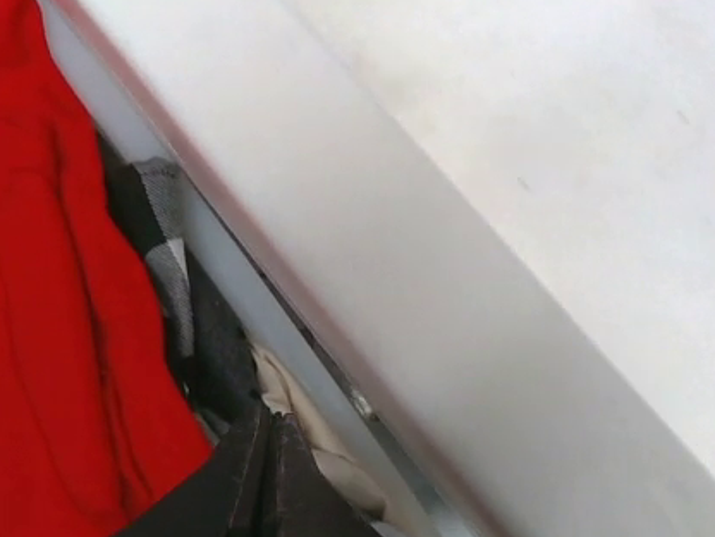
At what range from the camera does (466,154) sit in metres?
0.195

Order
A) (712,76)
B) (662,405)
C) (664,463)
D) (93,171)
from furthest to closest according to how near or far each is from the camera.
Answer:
(93,171) → (712,76) → (662,405) → (664,463)

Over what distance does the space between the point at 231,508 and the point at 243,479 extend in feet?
0.037

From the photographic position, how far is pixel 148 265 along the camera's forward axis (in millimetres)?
219

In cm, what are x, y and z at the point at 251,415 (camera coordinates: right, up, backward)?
(-2.1, -3.0, -13.3)

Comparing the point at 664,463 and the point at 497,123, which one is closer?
the point at 664,463

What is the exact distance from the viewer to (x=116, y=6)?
121mm

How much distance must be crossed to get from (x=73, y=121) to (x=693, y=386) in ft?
0.718

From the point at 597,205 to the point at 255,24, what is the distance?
0.116 meters

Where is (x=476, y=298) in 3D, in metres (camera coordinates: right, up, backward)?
(0.019, -0.005, -0.108)

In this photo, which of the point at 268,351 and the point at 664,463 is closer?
the point at 664,463

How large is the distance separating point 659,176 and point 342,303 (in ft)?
0.419

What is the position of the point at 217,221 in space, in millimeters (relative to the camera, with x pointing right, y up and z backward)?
(-49, 16, -233)

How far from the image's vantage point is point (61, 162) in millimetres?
235

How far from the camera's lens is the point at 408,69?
0.657ft

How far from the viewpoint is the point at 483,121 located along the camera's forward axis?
0.650 ft

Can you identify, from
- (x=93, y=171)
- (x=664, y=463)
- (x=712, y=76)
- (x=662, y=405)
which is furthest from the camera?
(x=93, y=171)

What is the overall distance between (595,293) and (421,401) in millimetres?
100

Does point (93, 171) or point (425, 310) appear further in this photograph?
point (93, 171)

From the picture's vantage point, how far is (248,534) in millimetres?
79

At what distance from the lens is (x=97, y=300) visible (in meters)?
0.214

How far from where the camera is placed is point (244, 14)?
0.391 ft
